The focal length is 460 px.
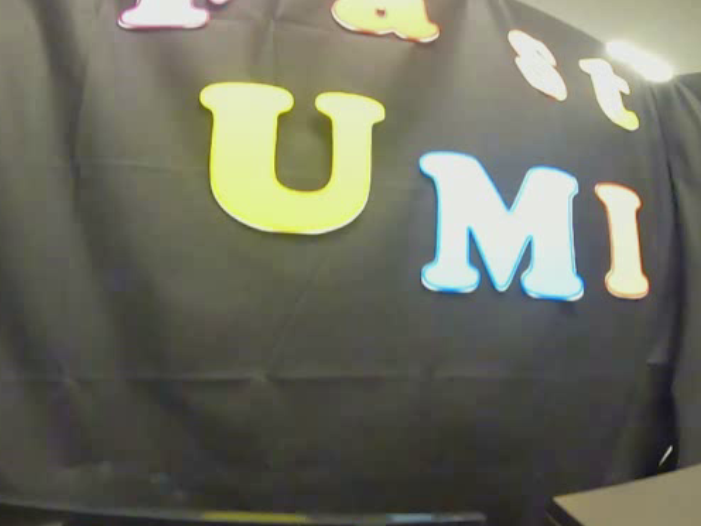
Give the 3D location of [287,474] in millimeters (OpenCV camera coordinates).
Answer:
(-99, 420, 724)

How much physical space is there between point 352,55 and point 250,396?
77.8 centimetres

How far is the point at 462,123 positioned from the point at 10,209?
83.5cm

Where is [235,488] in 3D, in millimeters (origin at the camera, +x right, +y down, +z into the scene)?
(-188, 444, 691)

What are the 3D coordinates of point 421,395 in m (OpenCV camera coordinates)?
(0.138, 0.268, 0.812)

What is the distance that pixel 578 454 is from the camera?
2.970 feet

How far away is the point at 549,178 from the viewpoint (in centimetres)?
93.2

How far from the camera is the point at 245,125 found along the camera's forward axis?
76.6 centimetres

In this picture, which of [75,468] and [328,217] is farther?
[328,217]

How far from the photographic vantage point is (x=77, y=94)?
0.630 m

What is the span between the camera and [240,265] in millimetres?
741

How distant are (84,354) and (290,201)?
1.450 ft

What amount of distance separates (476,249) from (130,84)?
70.3 cm

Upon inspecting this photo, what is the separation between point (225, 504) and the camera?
26.87 inches

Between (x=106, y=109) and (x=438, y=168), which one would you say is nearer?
(x=106, y=109)

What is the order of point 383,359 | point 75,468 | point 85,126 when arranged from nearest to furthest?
point 75,468 < point 85,126 < point 383,359

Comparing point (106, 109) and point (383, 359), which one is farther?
point (383, 359)

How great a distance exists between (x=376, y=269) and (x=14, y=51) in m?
0.787

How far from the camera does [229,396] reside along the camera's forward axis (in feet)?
2.311

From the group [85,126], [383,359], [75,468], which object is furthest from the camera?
[383,359]

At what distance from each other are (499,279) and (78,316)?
29.43 inches

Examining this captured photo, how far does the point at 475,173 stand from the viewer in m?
0.893

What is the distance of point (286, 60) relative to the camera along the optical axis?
2.669 ft
